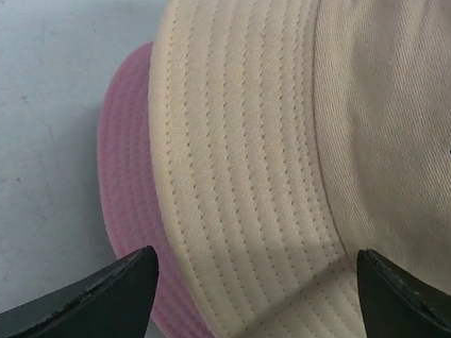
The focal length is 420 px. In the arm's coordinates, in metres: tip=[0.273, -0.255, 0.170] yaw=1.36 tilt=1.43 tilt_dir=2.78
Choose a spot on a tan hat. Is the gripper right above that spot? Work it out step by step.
Tan hat: pixel (410, 110)
Where the gripper would land: (255, 256)
Error right in the picture ≈ 0.001 m
Error up in the picture ≈ 0.032 m
Picture right, in the arm's axes = (cos(yaw), sin(yaw)) = (cos(1.36), sin(1.36)) = (0.209, 0.978)
Picture up, in the arm's axes = (-sin(yaw), cos(yaw)) = (-0.978, 0.209)
Move = error right * picture right + error up * picture up = 0.001 * (0.209, 0.978) + 0.032 * (-0.978, 0.209) = (-0.031, 0.008) m
New position = tip + move = (0.273, -0.255) + (-0.031, 0.008) = (0.242, -0.247) m
Distance to move = sqrt((-0.031)^2 + 0.008^2) = 0.032 m
Lined up (within 0.02 m)? 0.032 >= 0.02, so no
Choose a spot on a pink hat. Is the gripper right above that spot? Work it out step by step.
Pink hat: pixel (133, 221)
Where the gripper would land: (255, 256)
Error right in the picture ≈ -0.010 m
Error up in the picture ≈ 0.036 m
Picture right, in the arm's axes = (cos(yaw), sin(yaw)) = (cos(1.36), sin(1.36)) = (0.209, 0.978)
Picture up, in the arm's axes = (-sin(yaw), cos(yaw)) = (-0.978, 0.209)
Move = error right * picture right + error up * picture up = -0.010 * (0.209, 0.978) + 0.036 * (-0.978, 0.209) = (-0.037, -0.002) m
New position = tip + move = (0.273, -0.255) + (-0.037, -0.002) = (0.236, -0.257) m
Distance to move = sqrt((-0.037)^2 + (-0.002)^2) = 0.037 m
Lined up (within 0.02 m)? 0.037 >= 0.02, so no
